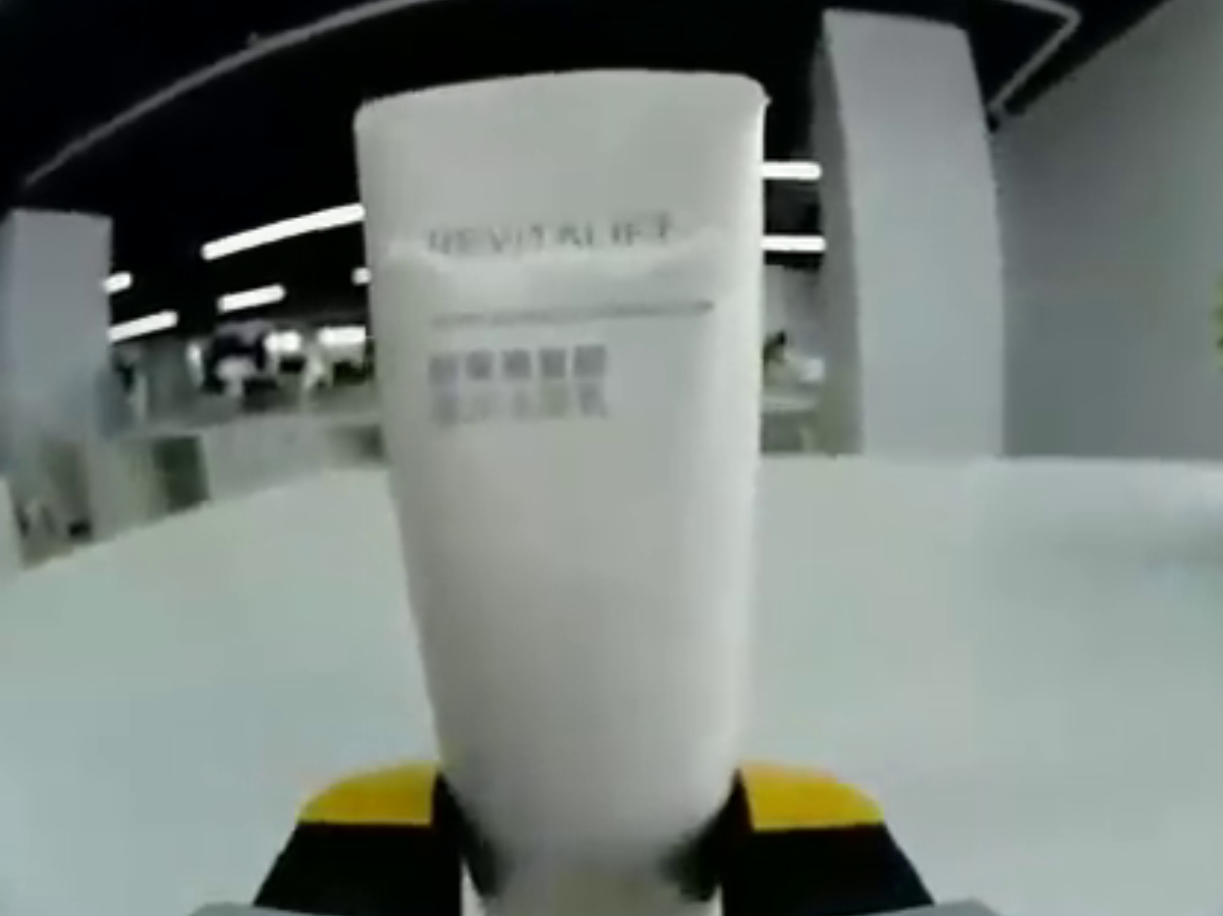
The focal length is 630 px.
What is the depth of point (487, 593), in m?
0.075
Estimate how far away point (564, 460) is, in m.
0.071
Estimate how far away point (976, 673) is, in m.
0.252
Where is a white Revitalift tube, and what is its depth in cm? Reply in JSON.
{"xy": [564, 222], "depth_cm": 6.5}
